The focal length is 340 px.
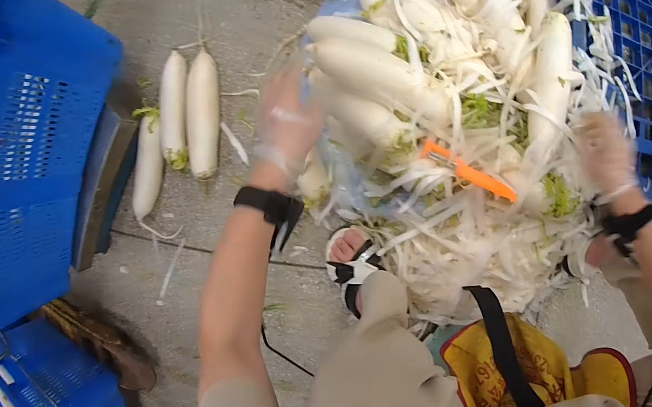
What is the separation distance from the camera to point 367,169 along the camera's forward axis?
21.24 inches

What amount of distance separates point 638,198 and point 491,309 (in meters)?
0.252

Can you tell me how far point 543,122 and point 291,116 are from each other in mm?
348

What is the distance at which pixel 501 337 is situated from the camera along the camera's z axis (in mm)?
387

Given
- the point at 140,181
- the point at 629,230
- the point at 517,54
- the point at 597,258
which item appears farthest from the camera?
the point at 140,181

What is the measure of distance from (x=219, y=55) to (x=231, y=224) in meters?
0.469

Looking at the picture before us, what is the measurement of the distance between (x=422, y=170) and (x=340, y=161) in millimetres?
158

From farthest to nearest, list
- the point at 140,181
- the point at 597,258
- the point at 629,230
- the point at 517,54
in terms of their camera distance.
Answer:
the point at 140,181 → the point at 597,258 → the point at 517,54 → the point at 629,230

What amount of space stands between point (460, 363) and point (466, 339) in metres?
0.036

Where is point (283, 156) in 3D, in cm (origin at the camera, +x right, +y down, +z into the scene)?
(-4.7, -5.1, 36.6)

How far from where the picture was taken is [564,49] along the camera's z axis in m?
0.365

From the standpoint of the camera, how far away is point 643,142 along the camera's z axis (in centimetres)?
36.8

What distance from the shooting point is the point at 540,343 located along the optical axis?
38.4 centimetres

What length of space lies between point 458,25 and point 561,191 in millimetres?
307

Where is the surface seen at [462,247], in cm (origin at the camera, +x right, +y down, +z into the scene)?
(21.5, 7.3, 50.3)

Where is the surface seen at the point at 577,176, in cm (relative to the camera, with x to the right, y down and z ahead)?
(37.5, -3.5, 39.7)

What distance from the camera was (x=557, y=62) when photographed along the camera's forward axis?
0.368 meters

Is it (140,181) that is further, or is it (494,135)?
(140,181)

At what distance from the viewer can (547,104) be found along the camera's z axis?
0.383 metres

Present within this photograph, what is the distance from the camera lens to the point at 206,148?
615mm

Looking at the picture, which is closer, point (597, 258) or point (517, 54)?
point (517, 54)

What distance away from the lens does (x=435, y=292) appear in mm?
511
